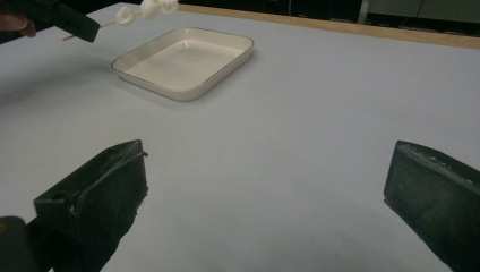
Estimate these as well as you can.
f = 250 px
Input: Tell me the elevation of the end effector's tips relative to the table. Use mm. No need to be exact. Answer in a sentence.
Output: I'd estimate 74 mm.
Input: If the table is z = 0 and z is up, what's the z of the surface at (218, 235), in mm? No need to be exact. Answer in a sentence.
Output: It's 0 mm up.
